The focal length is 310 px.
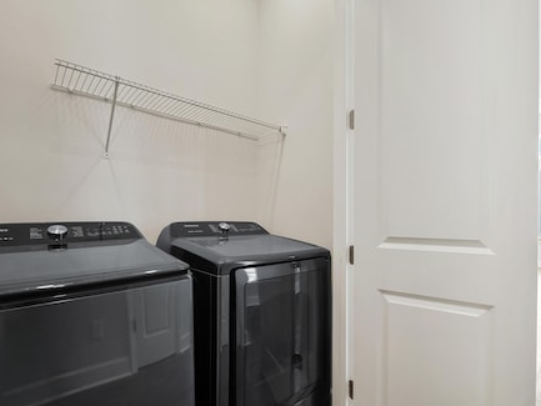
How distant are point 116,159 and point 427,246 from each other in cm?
155

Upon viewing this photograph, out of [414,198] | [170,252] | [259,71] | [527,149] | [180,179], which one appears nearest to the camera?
[527,149]

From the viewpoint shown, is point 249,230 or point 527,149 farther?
point 249,230

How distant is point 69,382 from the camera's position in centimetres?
81

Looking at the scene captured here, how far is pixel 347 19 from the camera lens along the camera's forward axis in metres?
1.45

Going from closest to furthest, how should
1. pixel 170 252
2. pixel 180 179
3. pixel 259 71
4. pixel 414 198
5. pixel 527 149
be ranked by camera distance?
1. pixel 527 149
2. pixel 414 198
3. pixel 170 252
4. pixel 180 179
5. pixel 259 71

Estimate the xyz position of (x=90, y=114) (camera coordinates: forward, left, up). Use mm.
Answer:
(1577, 879, 434)

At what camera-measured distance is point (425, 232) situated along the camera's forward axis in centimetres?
118

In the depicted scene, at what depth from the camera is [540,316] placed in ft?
11.0

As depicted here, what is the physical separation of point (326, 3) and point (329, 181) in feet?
3.49

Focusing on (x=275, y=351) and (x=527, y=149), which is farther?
(x=275, y=351)

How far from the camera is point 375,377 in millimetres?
1293

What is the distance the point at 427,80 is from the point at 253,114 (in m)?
1.31

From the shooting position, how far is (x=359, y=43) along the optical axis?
1.41 m

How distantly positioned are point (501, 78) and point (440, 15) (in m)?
0.35

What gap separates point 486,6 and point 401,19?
0.31 metres

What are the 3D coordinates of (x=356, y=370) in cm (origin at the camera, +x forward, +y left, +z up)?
(136, -40, -77)

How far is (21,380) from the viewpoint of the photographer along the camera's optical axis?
2.47ft

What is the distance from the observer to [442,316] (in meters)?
1.13

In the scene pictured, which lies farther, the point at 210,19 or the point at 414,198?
the point at 210,19

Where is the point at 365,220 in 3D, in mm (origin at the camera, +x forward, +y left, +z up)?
(1356, -433, -81)

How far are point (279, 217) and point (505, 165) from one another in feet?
4.30

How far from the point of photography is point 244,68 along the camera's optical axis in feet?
7.27
